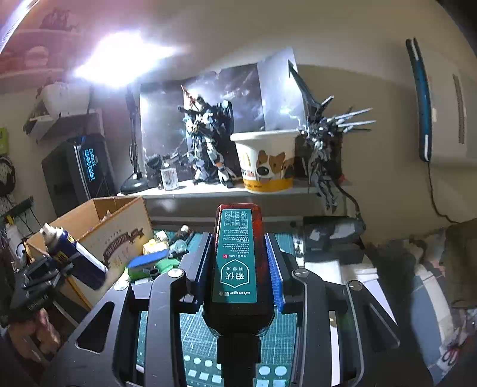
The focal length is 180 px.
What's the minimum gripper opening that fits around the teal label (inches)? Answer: ~0.9 inches
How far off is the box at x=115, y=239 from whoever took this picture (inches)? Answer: ~14.4 inches
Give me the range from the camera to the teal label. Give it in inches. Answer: ~3.5 inches
